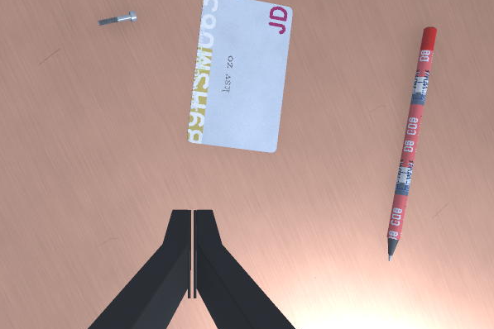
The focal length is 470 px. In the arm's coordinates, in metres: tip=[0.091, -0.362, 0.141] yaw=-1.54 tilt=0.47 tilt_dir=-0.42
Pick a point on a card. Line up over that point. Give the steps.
Card: pixel (239, 73)
Going straight down, the gripper lands at: (145, 195)
Gap right in the picture ≈ 0.054 m
Gap up in the picture ≈ 0.069 m
Picture right, in the arm's axes = (cos(yaw), sin(yaw)) = (cos(-1.54), sin(-1.54)) = (0.031, -1.000)
Picture up, in the arm's axes = (-sin(yaw), cos(yaw)) = (1.000, 0.031)
Move = gap right × picture right + gap up × picture up = 0.054 × (0.031, -1.000) + 0.069 × (1.000, 0.031) = (0.071, -0.052) m
Goal = tip + move = (0.091, -0.362) + (0.071, -0.052) = (0.162, -0.414) m
Length of the move = √(0.071² + (-0.052)²) = 0.088 m
Lined up before the move (within 0.02 m)? 0.088 ≥ 0.02, so no
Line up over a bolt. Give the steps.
Bolt: pixel (119, 18)
Going straight down, the gripper lands at: (145, 195)
Gap right in the picture ≈ -0.015 m
Gap up in the picture ≈ 0.096 m
Picture right, in the arm's axes = (cos(yaw), sin(yaw)) = (cos(-1.54), sin(-1.54)) = (0.031, -1.000)
Picture up, in the arm's axes = (-sin(yaw), cos(yaw)) = (1.000, 0.031)
Move = gap right × picture right + gap up × picture up = -0.015 × (0.031, -1.000) + 0.096 × (1.000, 0.031) = (0.096, 0.018) m
Goal = tip + move = (0.091, -0.362) + (0.096, 0.018) = (0.187, -0.344) m
Length of the move = √(0.096² + 0.018²) = 0.098 m
Lined up before the move (within 0.02 m)? 0.098 ≥ 0.02, so no
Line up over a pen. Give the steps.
Pen: pixel (410, 138)
Going straight down, the gripper lands at: (145, 195)
Gap right in the picture ≈ 0.162 m
Gap up in the picture ≈ 0.033 m
Picture right, in the arm's axes = (cos(yaw), sin(yaw)) = (cos(-1.54), sin(-1.54)) = (0.031, -1.000)
Picture up, in the arm's axes = (-sin(yaw), cos(yaw)) = (1.000, 0.031)
Move = gap right × picture right + gap up × picture up = 0.162 × (0.031, -1.000) + 0.033 × (1.000, 0.031) = (0.038, -0.161) m
Goal = tip + move = (0.091, -0.362) + (0.038, -0.161) = (0.129, -0.523) m
Length of the move = √(0.038² + (-0.161)²) = 0.165 m
Lined up before the move (within 0.02 m)? 0.165 ≥ 0.02, so no
